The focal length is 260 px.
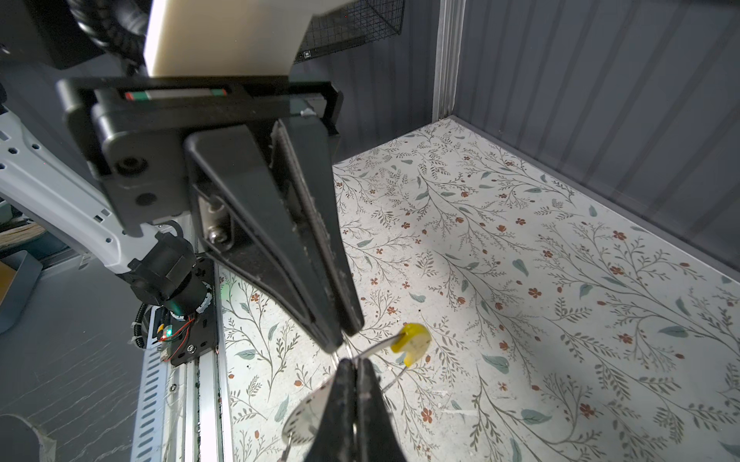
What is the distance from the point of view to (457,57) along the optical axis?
72.5 centimetres

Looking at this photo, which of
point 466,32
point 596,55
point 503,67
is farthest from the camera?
point 466,32

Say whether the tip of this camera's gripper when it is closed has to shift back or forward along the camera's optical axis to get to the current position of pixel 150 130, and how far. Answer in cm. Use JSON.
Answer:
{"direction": "back", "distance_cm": 1.8}

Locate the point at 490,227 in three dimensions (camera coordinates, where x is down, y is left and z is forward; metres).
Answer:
(0.003, -0.255, 0.492)

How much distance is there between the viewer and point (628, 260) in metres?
0.410

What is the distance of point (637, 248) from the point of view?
1.377ft

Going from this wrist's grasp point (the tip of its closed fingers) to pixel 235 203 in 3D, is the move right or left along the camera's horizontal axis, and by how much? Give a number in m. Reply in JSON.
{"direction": "left", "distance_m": 0.038}

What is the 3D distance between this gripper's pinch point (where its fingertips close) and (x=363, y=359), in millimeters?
9

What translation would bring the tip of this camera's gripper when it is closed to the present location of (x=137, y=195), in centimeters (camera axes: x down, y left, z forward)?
(-6.1, 7.9, 0.1)

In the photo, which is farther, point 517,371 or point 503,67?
point 503,67

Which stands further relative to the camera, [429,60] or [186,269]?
[429,60]

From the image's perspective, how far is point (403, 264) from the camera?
46.7 centimetres

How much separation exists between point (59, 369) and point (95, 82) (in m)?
0.603

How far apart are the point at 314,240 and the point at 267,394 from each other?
357 mm

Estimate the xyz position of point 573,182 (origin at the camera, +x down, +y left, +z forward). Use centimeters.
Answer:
(-8.3, -44.7, 53.4)

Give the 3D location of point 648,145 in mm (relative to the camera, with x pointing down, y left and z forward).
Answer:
(-125, -489, 434)

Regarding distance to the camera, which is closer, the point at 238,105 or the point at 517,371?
the point at 238,105

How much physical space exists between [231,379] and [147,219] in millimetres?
358

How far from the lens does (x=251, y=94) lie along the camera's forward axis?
107 mm

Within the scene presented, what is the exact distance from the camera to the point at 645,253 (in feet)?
1.350

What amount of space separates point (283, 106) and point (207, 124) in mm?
31

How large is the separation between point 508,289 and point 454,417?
0.196 meters

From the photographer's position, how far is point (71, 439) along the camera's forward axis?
35.8cm

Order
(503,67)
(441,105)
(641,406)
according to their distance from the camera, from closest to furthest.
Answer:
(641,406) < (503,67) < (441,105)

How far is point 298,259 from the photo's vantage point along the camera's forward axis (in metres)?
0.088

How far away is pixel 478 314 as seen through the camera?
390 mm

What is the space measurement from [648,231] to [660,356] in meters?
0.214
